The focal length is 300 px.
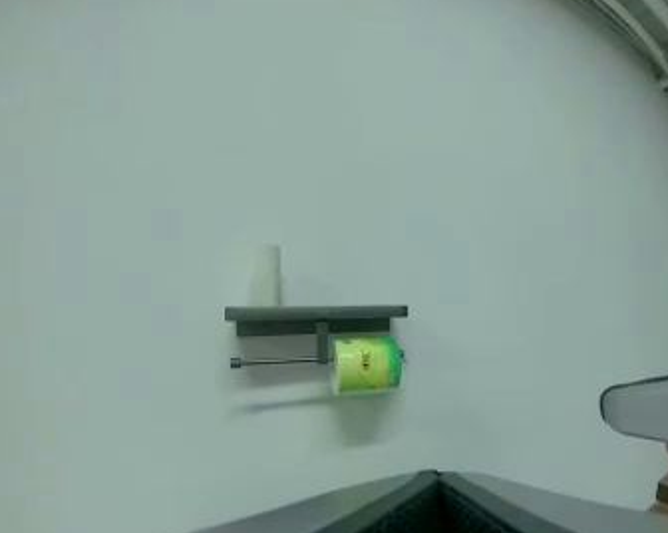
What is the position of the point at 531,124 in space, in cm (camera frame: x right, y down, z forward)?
(53.2, -44.8, 73.3)

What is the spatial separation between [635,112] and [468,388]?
4.973ft

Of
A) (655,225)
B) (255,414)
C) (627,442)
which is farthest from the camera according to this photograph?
(655,225)

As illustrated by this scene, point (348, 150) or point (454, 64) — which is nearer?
point (348, 150)

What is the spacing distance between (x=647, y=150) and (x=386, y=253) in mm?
1384

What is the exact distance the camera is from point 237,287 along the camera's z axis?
1.816ft

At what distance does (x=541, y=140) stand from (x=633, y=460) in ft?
4.105

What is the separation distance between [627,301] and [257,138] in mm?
1181

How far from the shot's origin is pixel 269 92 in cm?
62.4

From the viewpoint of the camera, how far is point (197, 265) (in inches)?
21.69

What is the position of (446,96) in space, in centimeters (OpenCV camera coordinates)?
(24.9, -43.7, 69.3)

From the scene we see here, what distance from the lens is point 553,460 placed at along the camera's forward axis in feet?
1.860

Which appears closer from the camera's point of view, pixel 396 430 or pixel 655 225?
pixel 396 430

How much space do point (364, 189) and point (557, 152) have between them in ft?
2.074

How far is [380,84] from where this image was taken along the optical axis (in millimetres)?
668

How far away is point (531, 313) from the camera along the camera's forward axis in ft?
2.064

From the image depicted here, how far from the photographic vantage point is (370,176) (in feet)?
2.045

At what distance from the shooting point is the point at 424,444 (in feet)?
1.767

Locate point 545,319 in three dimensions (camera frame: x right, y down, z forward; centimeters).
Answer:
(53.8, 11.9, 63.3)

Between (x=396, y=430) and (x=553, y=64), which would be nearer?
(x=396, y=430)

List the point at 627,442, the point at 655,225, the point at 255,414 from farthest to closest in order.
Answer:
1. the point at 655,225
2. the point at 627,442
3. the point at 255,414

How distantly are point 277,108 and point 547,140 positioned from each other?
28.92 inches

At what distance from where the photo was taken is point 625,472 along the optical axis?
58.4 centimetres
